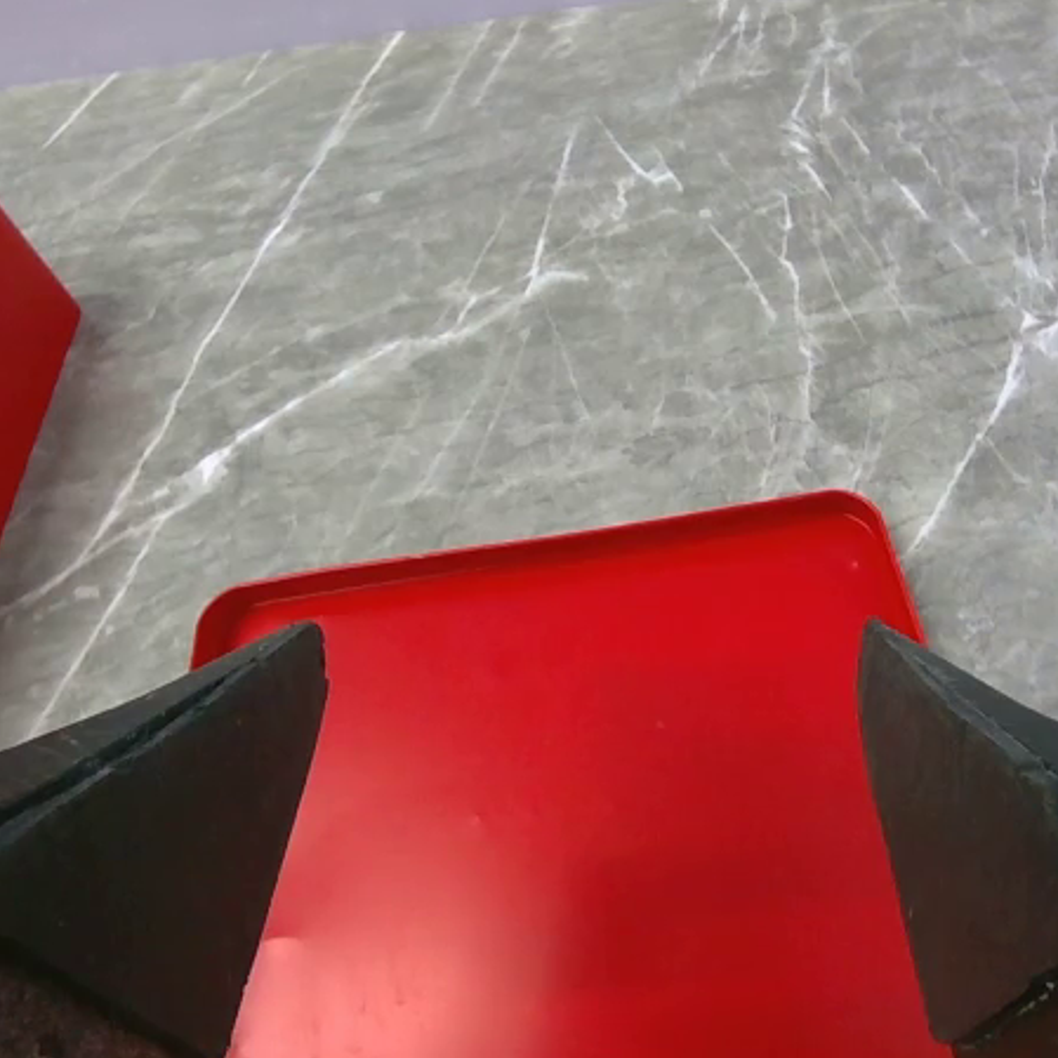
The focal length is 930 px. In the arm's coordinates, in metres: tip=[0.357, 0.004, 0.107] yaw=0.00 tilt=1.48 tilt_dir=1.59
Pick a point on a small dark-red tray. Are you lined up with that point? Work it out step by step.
Small dark-red tray: pixel (585, 875)
Going straight down, the gripper lands at: (646, 830)
Offset right in the picture ≈ -0.014 m
Offset up in the picture ≈ -0.010 m
Picture right, in the arm's axes = (cos(yaw), sin(yaw)) = (cos(0.00), sin(0.00)) = (1.000, 0.000)
Picture up, in the arm's axes = (-sin(yaw), cos(yaw)) = (0.000, 1.000)
Move = offset right · picture right + offset up · picture up = -0.014 · (1.000, 0.000) + (-0.010) · (0.000, 1.000) = (-0.014, -0.010) m
Goal = tip + move = (0.357, 0.004) + (-0.014, -0.010) = (0.343, -0.006) m
Length of the move = √((-0.014)² + (-0.010)²) = 0.017 m
Lined up (within 0.02 m)? 0.017 < 0.02, so yes
